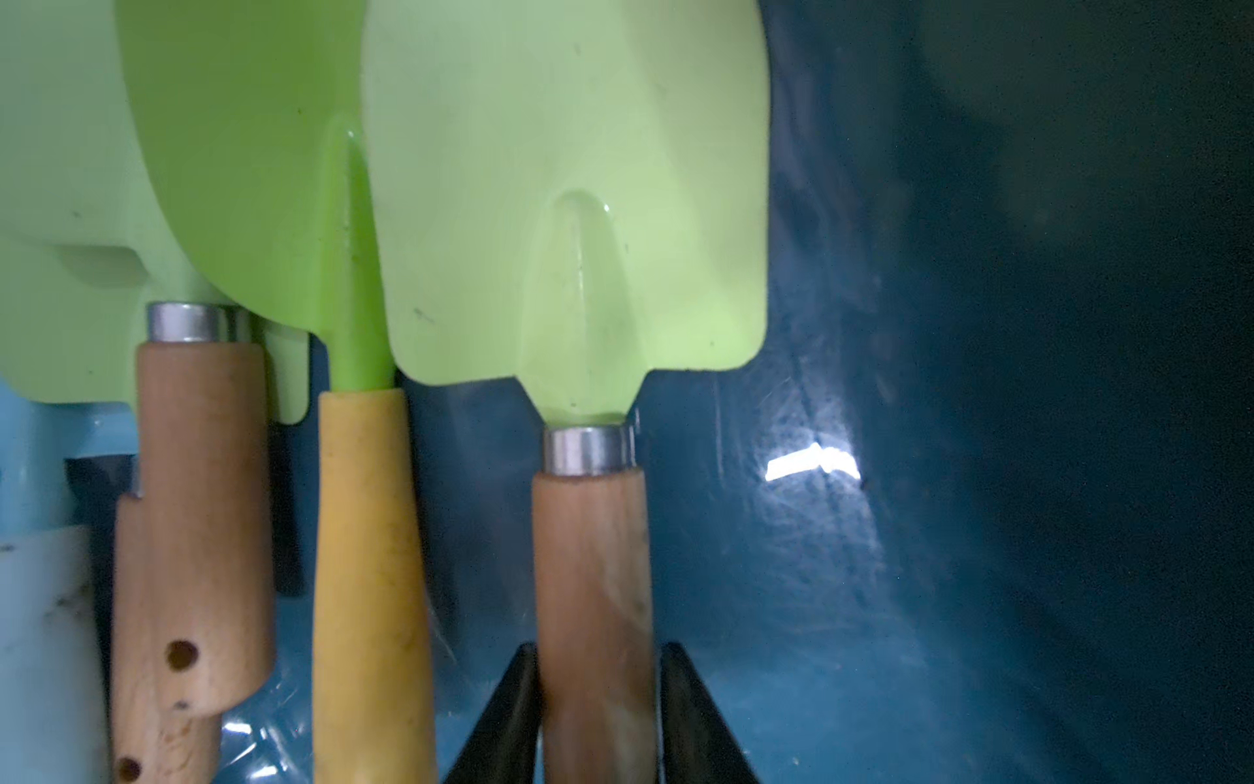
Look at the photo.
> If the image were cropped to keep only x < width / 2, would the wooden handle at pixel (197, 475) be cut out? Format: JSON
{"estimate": "no"}
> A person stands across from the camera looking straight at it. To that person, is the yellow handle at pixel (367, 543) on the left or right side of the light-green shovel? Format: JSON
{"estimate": "right"}
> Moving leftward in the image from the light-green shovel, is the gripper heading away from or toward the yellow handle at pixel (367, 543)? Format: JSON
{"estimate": "toward"}
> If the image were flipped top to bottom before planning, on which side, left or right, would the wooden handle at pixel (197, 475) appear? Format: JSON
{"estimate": "left"}
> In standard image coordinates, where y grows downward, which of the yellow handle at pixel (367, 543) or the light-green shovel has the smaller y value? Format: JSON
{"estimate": "the light-green shovel"}
